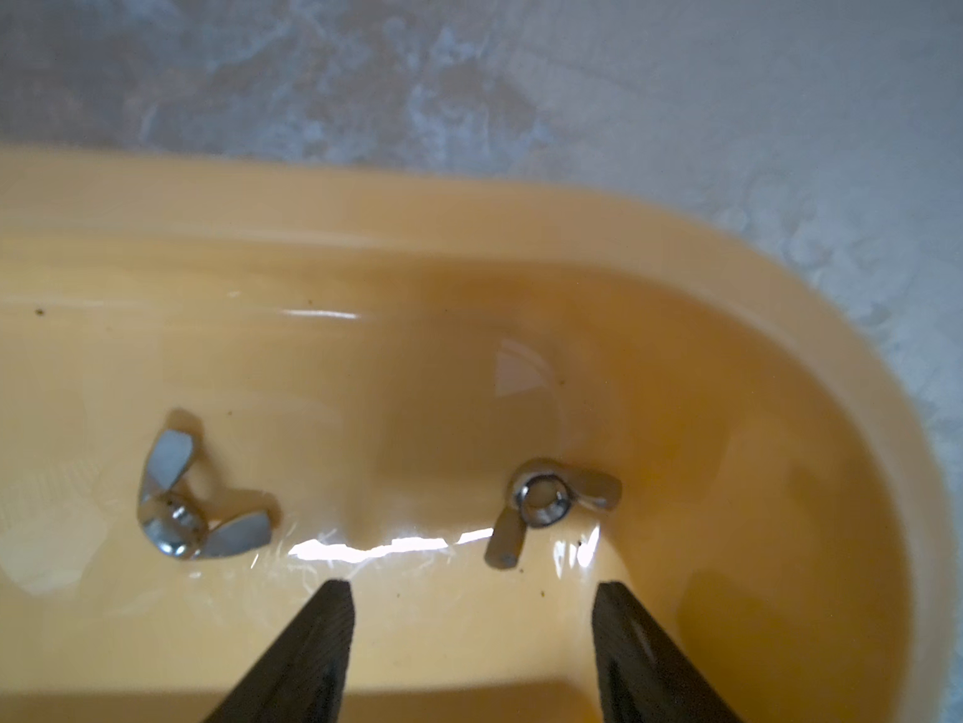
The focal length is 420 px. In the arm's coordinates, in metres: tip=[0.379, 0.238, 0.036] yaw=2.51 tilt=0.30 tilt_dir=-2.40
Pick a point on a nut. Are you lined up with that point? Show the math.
Nut: at (550, 505)
Where the gripper would land: (472, 558)
Gap right in the image ≈ 0.020 m
Gap up in the image ≈ 0.016 m
Image right, in the arm's axes = (cos(yaw), sin(yaw)) = (cos(2.51), sin(2.51)) = (-0.807, 0.590)
Image up, in the arm's axes = (-sin(yaw), cos(yaw)) = (-0.590, -0.807)
Move = gap right * image right + gap up * image up = 0.020 * (-0.807, 0.590) + 0.016 * (-0.590, -0.807) = (-0.026, -0.001) m
Target = tip + move = (0.379, 0.238) + (-0.026, -0.001) = (0.353, 0.237) m
Distance to move = sqrt((-0.026)^2 + (-0.001)^2) = 0.026 m
Lined up (within 0.02 m)? 0.026 >= 0.02, so no
